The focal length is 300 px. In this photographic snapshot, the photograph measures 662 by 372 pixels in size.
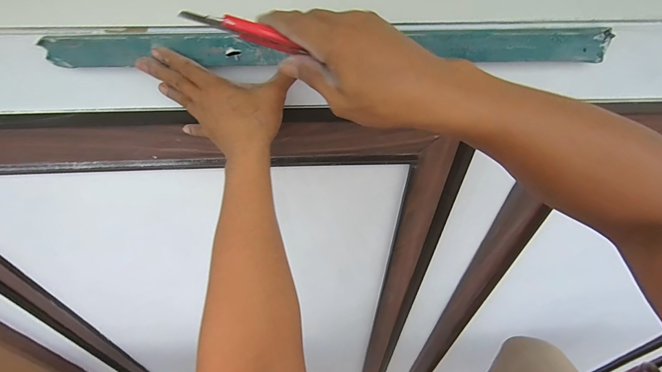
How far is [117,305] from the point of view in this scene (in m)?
0.860

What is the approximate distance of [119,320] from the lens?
2.875 feet

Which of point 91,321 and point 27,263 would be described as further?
point 91,321

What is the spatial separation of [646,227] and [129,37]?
1.718ft

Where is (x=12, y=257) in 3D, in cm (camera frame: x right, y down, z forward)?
(-65.5, 14.7, 62.2)

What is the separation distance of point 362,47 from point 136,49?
0.939ft

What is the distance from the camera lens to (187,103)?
36.9cm

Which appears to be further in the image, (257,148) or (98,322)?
(98,322)

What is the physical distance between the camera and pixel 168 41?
1.121 ft

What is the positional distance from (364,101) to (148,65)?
0.276m

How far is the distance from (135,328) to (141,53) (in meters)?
0.898

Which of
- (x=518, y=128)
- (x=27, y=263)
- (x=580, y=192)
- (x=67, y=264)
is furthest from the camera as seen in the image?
(x=67, y=264)

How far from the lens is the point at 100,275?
789mm

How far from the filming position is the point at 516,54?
369 mm

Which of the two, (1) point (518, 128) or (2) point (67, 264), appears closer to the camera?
(1) point (518, 128)

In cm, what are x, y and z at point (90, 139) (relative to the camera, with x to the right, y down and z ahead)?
(-36.1, -7.0, 45.5)

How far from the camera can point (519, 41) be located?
1.183ft

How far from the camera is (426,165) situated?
1.729 feet

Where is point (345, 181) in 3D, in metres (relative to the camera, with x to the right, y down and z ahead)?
(0.026, -0.008, 0.532)

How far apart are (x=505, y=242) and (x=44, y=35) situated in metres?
0.839

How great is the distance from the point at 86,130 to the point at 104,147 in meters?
0.033

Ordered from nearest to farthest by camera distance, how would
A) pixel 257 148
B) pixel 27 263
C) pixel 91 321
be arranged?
1. pixel 257 148
2. pixel 27 263
3. pixel 91 321

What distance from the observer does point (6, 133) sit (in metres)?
0.435
